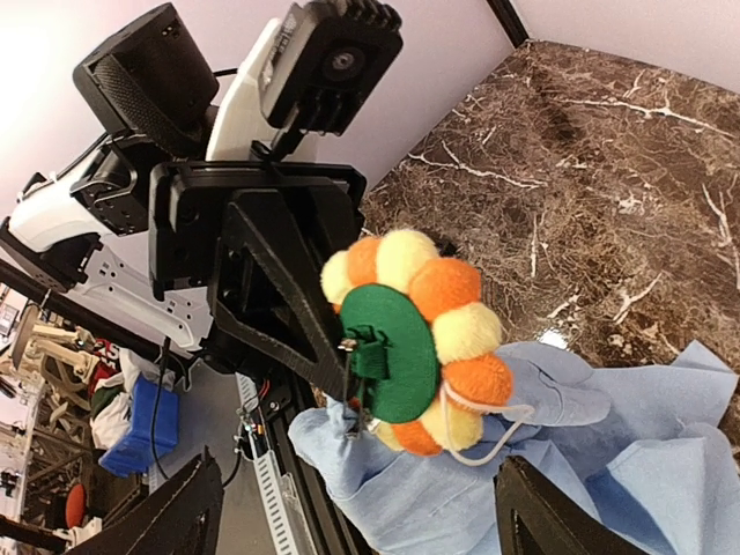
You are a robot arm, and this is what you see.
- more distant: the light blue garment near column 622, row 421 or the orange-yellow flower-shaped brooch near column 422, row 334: light blue garment
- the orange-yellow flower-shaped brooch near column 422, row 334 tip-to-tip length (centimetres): 6.3
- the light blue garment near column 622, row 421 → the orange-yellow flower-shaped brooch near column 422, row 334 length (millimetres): 289
